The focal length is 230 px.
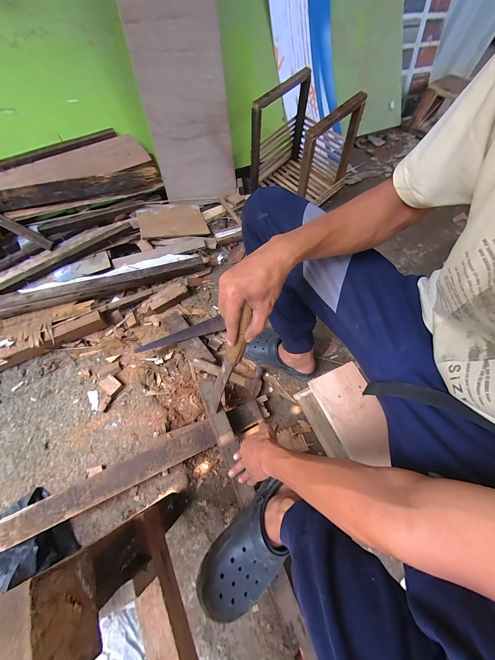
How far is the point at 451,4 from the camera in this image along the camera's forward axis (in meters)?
1.47

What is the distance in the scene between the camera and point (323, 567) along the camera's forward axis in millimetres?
273

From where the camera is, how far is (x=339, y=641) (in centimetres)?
21.1

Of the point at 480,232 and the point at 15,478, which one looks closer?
the point at 480,232

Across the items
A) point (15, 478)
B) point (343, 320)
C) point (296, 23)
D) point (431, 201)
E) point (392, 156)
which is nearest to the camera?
point (431, 201)

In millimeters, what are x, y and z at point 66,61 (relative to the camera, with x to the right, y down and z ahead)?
(-580, -862, 749)

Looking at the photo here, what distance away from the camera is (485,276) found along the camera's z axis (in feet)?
0.75

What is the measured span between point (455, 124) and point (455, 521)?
37.8cm

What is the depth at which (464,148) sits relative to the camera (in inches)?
9.59

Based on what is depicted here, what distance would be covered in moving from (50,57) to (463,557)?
137.0 cm

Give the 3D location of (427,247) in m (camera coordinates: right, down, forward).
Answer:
(0.797, -0.368, 1.035)

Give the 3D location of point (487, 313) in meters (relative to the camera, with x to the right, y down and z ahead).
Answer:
(0.237, -0.016, 0.230)

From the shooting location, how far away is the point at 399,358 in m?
0.34

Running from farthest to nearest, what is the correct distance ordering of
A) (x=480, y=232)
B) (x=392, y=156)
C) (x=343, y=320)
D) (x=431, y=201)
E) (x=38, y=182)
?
(x=392, y=156) → (x=38, y=182) → (x=343, y=320) → (x=431, y=201) → (x=480, y=232)

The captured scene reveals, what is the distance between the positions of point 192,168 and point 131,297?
616mm

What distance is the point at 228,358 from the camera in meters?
0.38

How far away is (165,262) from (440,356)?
0.81 m

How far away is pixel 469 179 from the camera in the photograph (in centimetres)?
25.3

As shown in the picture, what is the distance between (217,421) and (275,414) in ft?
0.69

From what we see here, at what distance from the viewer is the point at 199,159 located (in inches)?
39.09

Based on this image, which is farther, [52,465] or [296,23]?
[296,23]

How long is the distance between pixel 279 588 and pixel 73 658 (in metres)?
0.49

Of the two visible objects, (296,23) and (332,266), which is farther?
(296,23)
